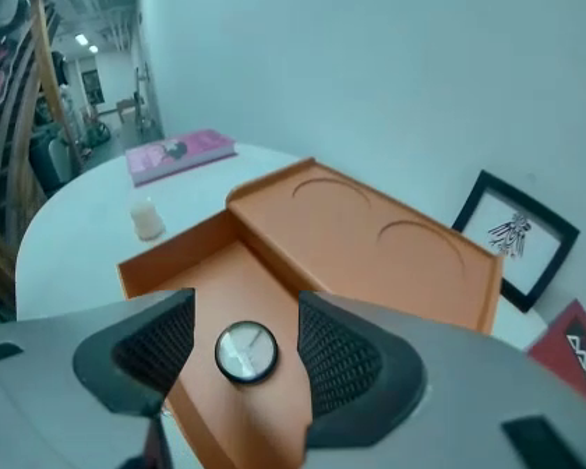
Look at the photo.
closest to cam between pixel <88, 189> and pixel <81, 87>?
pixel <88, 189>

Check the photo: how much farther is pixel <409, 124> than pixel <343, 201>? Answer in centimetres. Just the number.
5.3

round compact visible? (Y/N)
Y

